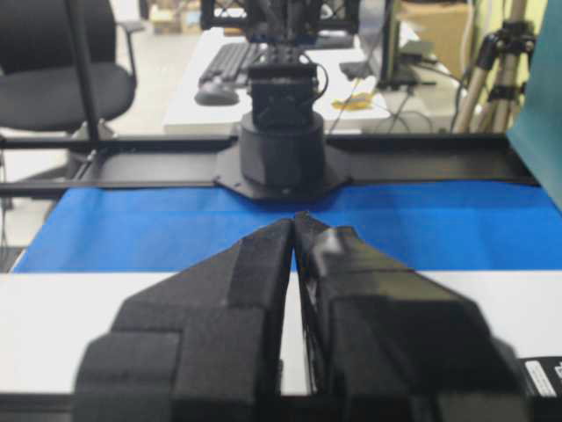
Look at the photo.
Point (187, 105) appears at a camera distance of fifty inches.
The image puts point (305, 172) at a depth of thirty-two inches.
Between point (156, 280) and point (329, 59), the lens is nearest to point (156, 280).
The nearer to the camera, of point (201, 120) and point (143, 360), is point (143, 360).
Measured point to point, point (194, 287) and point (329, 59) are sixty-six inches apart.
Point (194, 287) appears at a camera distance of four inches.
In the real scene, point (187, 105) and point (305, 172) are separated by twenty-two inches, point to point.
Between point (201, 120) and point (156, 280), the distance is forty-four inches.
